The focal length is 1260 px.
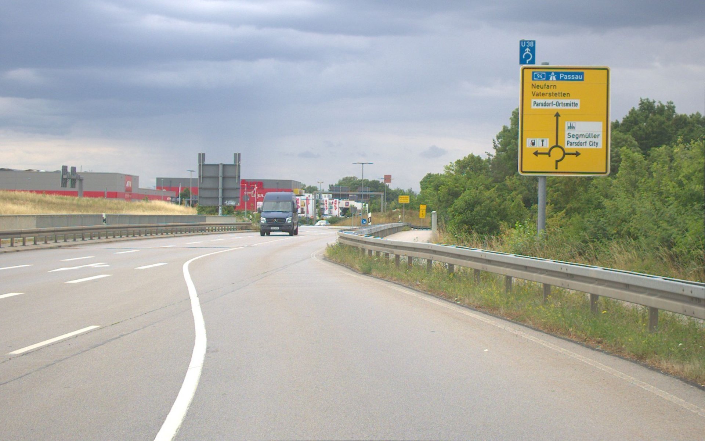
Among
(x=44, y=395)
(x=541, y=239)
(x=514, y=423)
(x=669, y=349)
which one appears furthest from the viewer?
(x=541, y=239)

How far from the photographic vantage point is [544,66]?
106ft

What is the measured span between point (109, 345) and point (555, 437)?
21.8 ft

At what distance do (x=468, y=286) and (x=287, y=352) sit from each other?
8565mm

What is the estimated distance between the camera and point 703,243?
22682 millimetres

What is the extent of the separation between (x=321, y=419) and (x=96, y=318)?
871 cm

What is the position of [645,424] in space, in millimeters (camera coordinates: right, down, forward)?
(2077, 1454, 8840)

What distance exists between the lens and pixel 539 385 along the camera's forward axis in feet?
35.2

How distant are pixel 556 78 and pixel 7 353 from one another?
21.7 metres

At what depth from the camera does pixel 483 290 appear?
1991cm

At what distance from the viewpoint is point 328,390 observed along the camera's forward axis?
10.4 m

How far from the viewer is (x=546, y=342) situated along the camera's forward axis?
14.0 m

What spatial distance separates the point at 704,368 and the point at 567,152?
70.5 ft

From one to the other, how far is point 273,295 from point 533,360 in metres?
9.15

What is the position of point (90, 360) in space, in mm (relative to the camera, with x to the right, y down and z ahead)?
(-2560, 1413, 12425)

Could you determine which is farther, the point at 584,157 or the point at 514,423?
the point at 584,157

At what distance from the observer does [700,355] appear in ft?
38.5

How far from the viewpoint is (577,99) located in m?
32.1

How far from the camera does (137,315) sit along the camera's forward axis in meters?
17.6

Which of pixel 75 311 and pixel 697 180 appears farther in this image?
pixel 697 180

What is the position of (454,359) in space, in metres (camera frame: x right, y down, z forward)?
(1.03, 1.42, 12.52)

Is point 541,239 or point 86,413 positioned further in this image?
point 541,239

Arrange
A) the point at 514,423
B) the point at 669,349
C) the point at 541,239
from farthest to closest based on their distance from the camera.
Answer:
the point at 541,239, the point at 669,349, the point at 514,423
